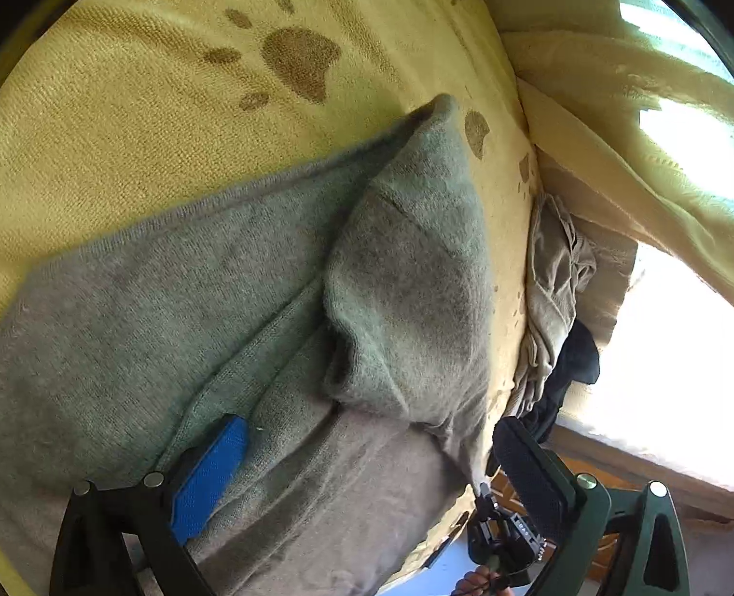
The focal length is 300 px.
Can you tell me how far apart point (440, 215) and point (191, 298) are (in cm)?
10.3

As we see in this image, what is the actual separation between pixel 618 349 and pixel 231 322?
75.9 centimetres

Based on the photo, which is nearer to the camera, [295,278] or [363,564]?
[295,278]

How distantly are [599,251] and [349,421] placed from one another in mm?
477

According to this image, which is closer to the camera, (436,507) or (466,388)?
(466,388)

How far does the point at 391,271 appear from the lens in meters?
0.127

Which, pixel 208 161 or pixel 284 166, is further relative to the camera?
pixel 284 166

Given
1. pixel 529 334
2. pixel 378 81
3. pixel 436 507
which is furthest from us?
pixel 529 334

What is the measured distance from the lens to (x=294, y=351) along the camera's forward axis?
11.7 centimetres

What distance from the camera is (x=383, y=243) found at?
0.395 ft

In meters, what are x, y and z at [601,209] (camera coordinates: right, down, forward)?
(0.305, -0.128, 0.290)

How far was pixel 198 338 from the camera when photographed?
89mm

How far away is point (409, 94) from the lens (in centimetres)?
14.0

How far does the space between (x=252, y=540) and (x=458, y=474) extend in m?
0.310

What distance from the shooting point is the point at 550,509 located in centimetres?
5.9

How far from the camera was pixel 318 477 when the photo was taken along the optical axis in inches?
4.58

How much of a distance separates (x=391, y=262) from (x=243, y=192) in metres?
0.066

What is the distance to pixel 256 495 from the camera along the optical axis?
0.102 metres

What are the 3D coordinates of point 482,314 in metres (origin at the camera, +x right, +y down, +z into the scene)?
(0.066, 0.009, 0.161)

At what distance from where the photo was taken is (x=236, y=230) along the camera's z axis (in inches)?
3.67

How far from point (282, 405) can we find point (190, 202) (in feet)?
0.274

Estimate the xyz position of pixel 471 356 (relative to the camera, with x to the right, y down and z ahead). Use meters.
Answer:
(0.065, 0.035, 0.174)

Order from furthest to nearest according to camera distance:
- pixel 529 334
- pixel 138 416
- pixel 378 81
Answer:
pixel 529 334 > pixel 378 81 > pixel 138 416
